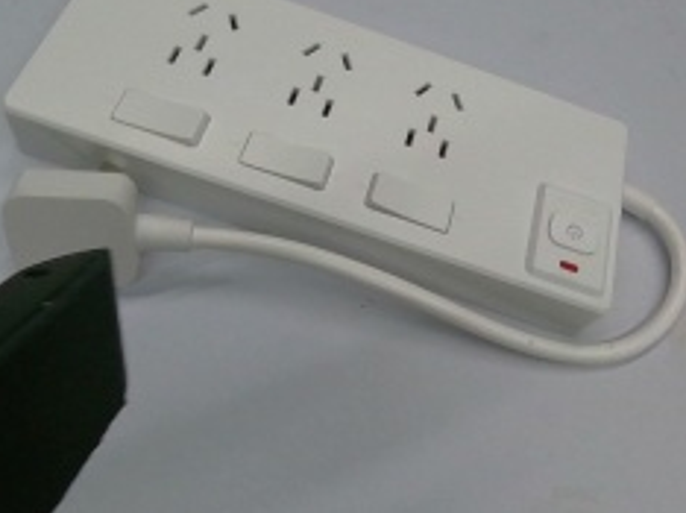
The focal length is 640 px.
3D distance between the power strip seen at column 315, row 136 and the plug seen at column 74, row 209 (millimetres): 82
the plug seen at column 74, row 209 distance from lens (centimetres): 18.3
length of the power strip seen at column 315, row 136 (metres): 0.210
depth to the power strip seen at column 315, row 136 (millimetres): 221
